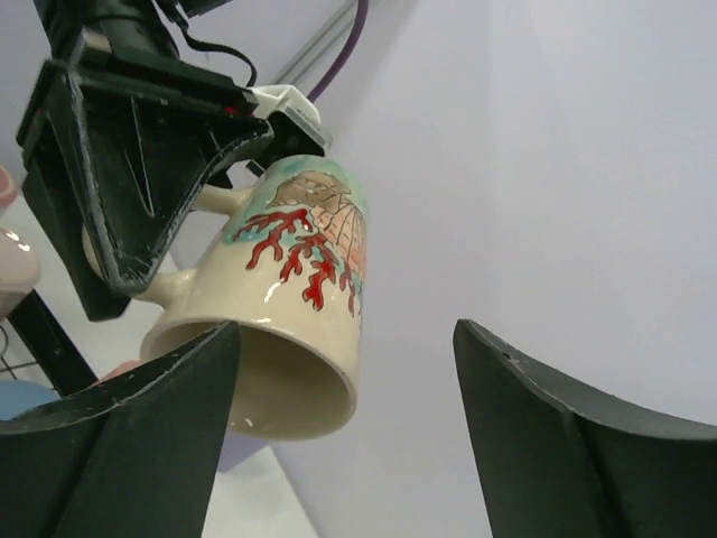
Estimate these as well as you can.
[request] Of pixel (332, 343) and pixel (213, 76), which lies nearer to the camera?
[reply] pixel (332, 343)
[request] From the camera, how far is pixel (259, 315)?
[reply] roughly 6.2 inches
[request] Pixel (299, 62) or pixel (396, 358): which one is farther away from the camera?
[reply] pixel (299, 62)
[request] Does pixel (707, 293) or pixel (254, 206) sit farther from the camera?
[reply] pixel (707, 293)
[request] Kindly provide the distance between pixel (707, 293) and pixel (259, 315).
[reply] roughly 23.2 inches
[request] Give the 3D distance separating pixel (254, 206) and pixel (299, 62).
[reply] roughly 28.9 inches
